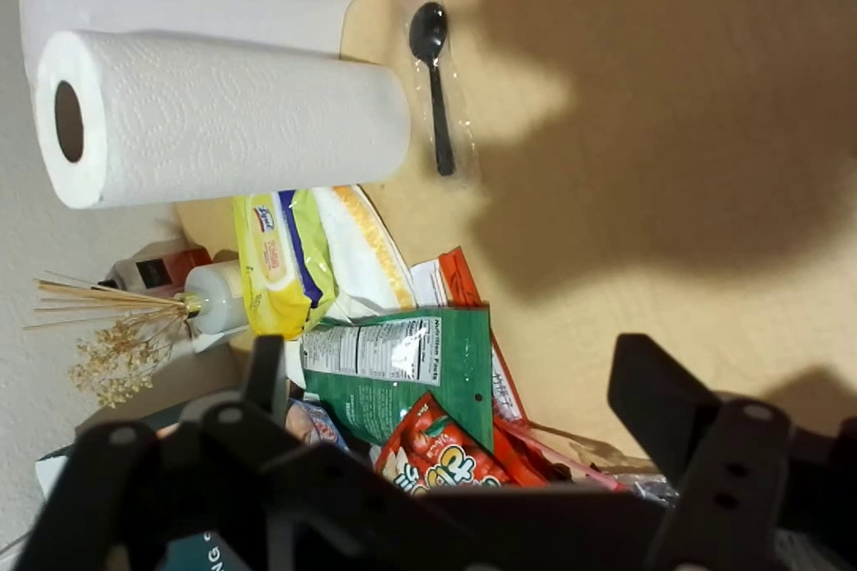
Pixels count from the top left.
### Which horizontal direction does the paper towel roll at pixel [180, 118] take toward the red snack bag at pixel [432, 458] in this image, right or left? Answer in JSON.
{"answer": "right"}

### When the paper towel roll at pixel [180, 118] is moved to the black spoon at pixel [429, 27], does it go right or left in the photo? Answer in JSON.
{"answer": "right"}

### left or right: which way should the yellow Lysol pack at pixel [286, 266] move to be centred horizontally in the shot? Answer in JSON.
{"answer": "right"}

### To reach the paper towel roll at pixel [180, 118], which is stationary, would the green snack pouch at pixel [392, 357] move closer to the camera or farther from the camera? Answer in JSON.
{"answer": "closer"}

